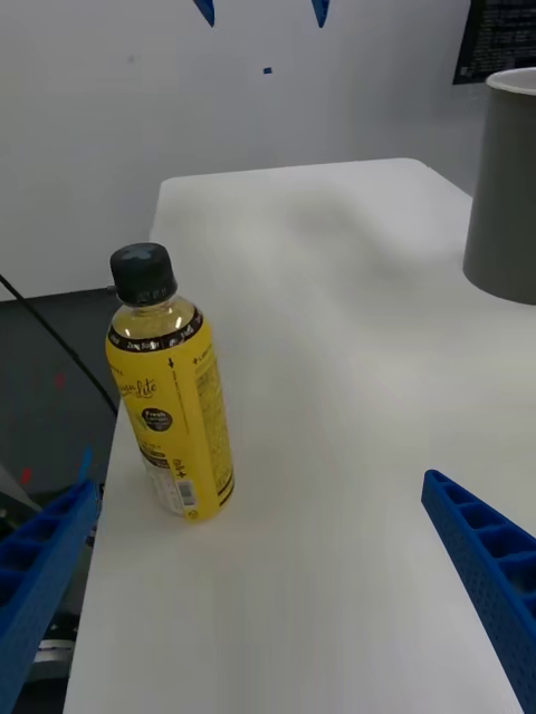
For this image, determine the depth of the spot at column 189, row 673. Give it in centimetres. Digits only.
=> 25.1
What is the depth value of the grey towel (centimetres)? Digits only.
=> Not in this picture.
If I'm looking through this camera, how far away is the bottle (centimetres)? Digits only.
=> 24.0
